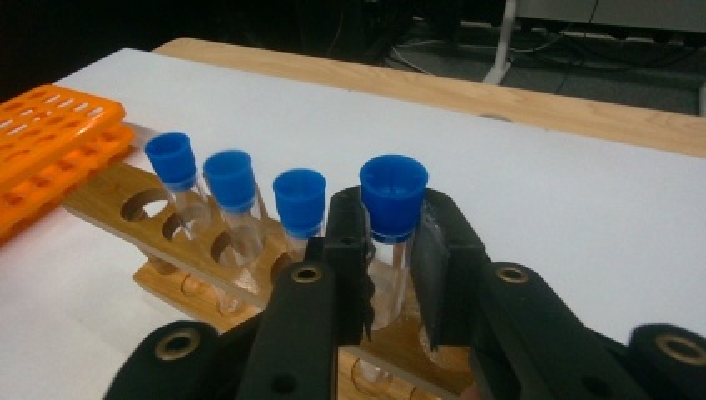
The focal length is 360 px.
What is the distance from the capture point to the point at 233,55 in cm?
53.9

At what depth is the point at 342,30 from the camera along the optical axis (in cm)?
148.9

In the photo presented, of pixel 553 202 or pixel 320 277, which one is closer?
pixel 320 277

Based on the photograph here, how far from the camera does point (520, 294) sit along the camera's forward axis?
63 millimetres

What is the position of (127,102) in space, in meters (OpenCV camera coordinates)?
(-0.267, -0.115, 0.427)

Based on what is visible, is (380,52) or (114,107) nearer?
(114,107)

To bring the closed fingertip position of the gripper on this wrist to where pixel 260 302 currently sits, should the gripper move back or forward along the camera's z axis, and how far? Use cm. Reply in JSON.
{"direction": "forward", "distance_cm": 2.1}

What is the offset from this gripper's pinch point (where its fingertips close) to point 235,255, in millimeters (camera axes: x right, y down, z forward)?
(-57, 17, 37)

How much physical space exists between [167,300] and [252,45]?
151.5 cm

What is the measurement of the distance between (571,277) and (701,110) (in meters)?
1.589

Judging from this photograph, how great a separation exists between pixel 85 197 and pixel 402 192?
177 millimetres

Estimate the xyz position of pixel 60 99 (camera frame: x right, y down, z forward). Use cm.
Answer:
(-28.0, -9.6, 34.5)

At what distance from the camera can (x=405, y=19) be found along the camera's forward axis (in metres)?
1.949

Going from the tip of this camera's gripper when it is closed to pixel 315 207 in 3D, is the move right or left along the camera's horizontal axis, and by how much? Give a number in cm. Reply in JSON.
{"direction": "left", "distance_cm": 2.0}

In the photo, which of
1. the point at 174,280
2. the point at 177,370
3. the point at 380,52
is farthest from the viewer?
the point at 380,52

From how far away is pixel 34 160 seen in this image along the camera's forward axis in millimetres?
278

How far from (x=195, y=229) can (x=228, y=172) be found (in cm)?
4.6

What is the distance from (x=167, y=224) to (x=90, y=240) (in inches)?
6.52

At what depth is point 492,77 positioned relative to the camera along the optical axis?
1553 millimetres

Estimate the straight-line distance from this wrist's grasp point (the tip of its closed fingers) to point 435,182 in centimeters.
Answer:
18.3

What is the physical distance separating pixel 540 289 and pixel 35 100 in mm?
455

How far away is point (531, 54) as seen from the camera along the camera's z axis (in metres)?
1.722

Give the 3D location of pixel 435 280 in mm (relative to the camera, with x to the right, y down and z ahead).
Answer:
(17, 17, 76)

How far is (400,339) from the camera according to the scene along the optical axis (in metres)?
0.098

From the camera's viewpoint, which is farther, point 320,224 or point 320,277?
point 320,224

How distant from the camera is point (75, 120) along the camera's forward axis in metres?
0.314

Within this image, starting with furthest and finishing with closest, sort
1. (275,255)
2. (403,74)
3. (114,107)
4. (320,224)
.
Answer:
(403,74) → (114,107) → (275,255) → (320,224)
